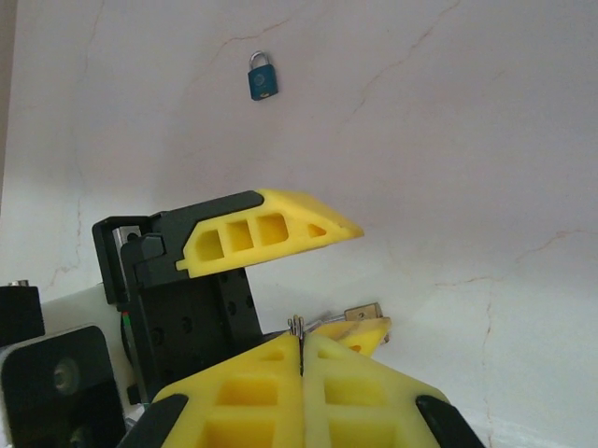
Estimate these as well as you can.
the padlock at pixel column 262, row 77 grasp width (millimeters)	26
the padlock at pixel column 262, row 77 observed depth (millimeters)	320
